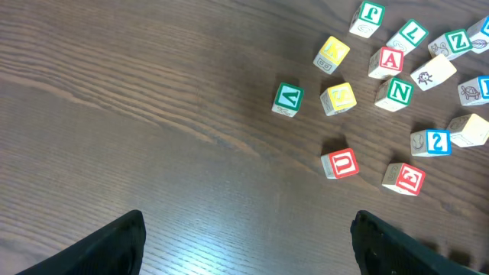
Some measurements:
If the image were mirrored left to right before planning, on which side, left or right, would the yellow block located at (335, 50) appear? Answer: left
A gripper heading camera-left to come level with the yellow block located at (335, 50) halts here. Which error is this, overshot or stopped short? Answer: overshot
